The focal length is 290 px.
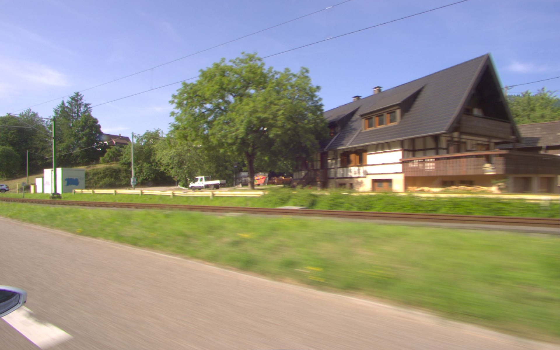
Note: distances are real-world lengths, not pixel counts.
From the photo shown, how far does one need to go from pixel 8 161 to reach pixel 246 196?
287ft

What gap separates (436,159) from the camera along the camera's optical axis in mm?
18168

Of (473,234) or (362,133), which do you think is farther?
(362,133)

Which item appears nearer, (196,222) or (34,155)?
(196,222)

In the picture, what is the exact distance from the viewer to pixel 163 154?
56208 millimetres

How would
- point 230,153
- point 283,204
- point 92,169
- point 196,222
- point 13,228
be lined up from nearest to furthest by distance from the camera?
1. point 196,222
2. point 13,228
3. point 283,204
4. point 230,153
5. point 92,169

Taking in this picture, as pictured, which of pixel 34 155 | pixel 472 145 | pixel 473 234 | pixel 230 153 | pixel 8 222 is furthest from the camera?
pixel 34 155

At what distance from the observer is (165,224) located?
6980 mm

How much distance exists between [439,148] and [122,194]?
24583 mm

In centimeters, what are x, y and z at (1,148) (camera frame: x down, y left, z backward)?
(-767, 6982, -7165)

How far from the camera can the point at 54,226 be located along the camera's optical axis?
340 inches

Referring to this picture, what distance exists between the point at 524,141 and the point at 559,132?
2.35 metres

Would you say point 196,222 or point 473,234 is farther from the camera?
point 196,222

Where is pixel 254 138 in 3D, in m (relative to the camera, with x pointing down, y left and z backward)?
(-3.41, 2.21, -24.28)

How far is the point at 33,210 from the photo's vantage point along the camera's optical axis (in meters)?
11.3

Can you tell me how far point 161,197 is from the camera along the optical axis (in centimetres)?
2090

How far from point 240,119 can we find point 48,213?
43.4 feet

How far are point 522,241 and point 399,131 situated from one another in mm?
17354

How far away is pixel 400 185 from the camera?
2059 centimetres

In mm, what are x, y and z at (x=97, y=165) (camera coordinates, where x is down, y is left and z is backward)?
(-3861, 48078, -75395)

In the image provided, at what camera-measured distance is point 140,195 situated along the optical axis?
22461 mm

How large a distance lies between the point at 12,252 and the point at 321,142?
25.7 m

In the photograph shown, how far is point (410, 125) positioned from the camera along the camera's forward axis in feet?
66.1
